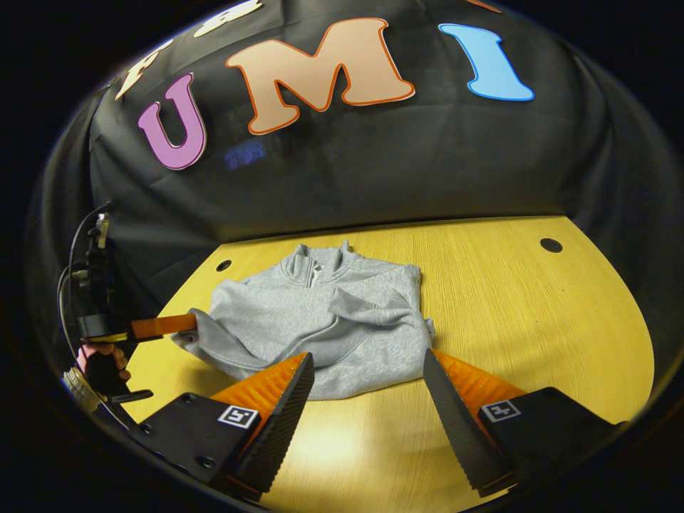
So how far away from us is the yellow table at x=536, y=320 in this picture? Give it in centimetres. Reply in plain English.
From where the picture was taken, the yellow table at x=536, y=320 is about 22.6 cm away.
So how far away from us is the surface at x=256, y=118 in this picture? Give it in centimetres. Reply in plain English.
From where the picture was taken, the surface at x=256, y=118 is about 40.7 cm away.
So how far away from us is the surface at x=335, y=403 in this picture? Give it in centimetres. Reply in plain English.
From where the picture was taken, the surface at x=335, y=403 is about 21.7 cm away.
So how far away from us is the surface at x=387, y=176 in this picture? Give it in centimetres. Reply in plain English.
From where the picture was taken, the surface at x=387, y=176 is about 47.2 cm away.
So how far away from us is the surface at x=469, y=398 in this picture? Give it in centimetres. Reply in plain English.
From where the picture was taken, the surface at x=469, y=398 is about 7.3 cm away.
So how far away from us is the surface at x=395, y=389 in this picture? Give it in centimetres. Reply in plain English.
From where the picture was taken, the surface at x=395, y=389 is about 21.6 cm away.
